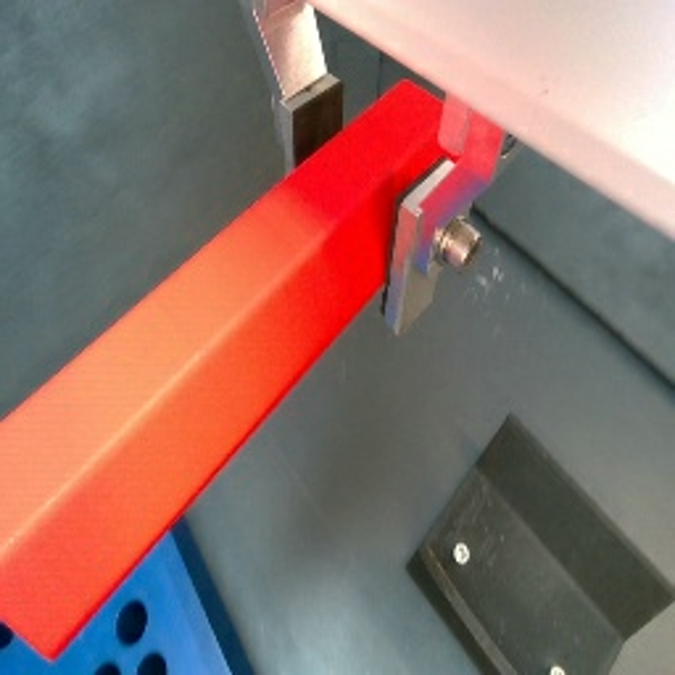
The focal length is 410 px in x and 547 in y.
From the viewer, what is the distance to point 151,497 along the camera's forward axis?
9.3cm

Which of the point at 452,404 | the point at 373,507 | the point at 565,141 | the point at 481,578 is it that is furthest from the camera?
the point at 452,404

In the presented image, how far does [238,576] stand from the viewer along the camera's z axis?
29.6cm

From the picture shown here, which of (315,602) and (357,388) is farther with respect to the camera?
(357,388)

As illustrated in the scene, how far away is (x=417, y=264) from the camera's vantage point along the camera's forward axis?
0.113 metres

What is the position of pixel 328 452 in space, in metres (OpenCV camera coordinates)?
(-0.001, 0.066, 0.324)

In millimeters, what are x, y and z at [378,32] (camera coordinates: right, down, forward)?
(9, -43, 77)

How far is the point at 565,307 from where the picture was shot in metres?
0.356

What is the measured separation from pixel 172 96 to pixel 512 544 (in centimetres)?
37.2

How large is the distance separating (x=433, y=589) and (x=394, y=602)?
28mm

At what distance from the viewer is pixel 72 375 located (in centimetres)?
9.0

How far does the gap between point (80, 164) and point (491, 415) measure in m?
0.355

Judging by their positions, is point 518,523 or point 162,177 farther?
point 162,177

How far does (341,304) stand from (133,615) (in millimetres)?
230

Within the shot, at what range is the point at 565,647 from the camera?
0.262 metres

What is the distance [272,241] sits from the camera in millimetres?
108

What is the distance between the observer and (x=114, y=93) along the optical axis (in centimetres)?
32.4

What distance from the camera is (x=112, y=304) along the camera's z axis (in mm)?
345

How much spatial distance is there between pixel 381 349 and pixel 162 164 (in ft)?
0.719

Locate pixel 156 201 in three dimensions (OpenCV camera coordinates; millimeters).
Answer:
(-147, -89, 349)

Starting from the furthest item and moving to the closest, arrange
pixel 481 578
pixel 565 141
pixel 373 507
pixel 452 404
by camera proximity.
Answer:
pixel 452 404, pixel 373 507, pixel 481 578, pixel 565 141

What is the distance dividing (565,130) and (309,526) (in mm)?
281
